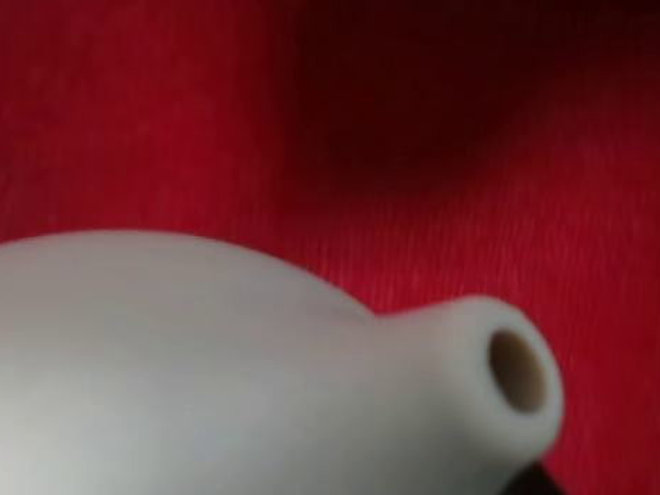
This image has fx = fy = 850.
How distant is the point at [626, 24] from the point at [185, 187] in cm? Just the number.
12.7

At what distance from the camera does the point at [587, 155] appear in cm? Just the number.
23.6

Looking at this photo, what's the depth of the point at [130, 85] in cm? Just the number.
22.9

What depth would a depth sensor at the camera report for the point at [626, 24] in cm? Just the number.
22.9

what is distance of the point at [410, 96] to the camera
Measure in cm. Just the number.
23.1

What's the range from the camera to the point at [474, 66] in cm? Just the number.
23.0

